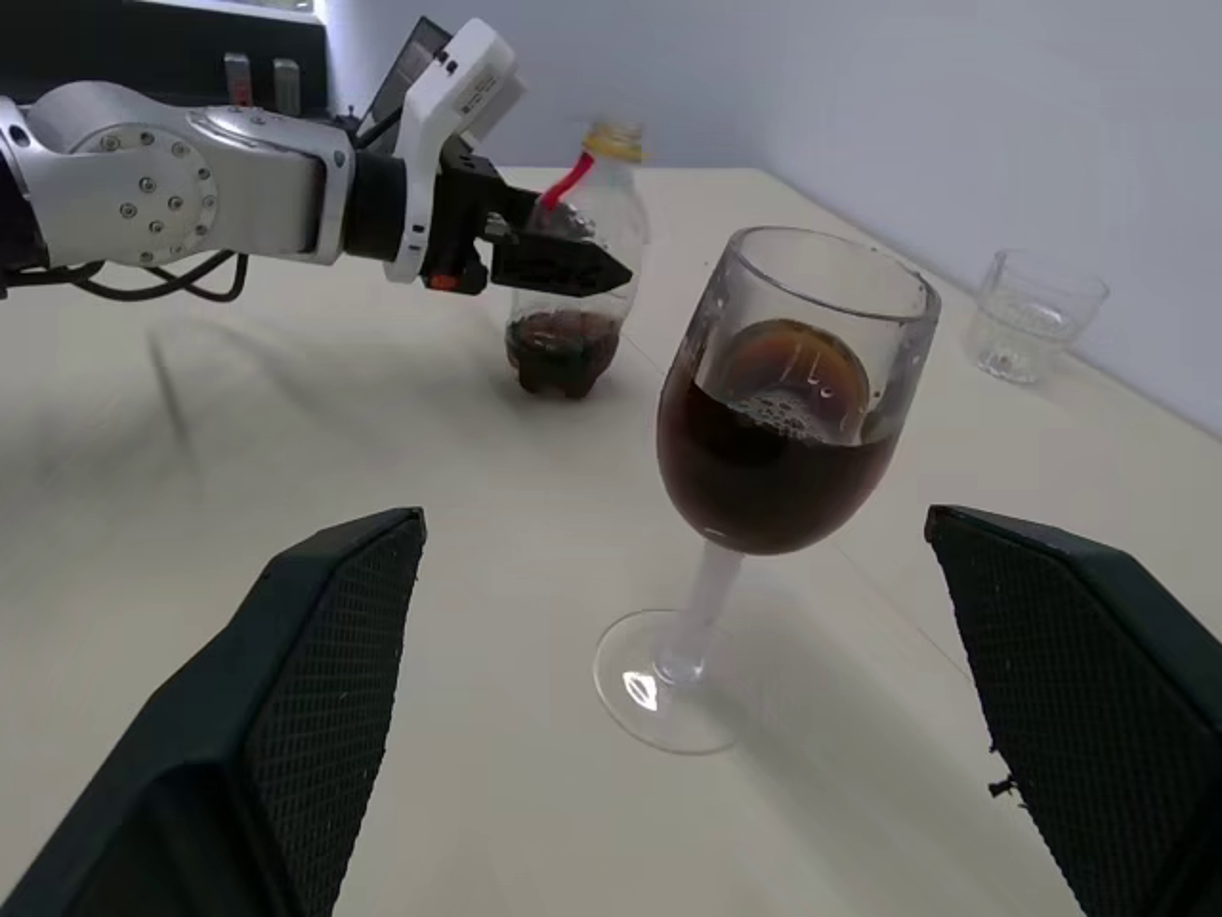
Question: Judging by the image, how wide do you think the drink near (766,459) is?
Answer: 6.6 centimetres.

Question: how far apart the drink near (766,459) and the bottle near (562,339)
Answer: 22.7 centimetres.

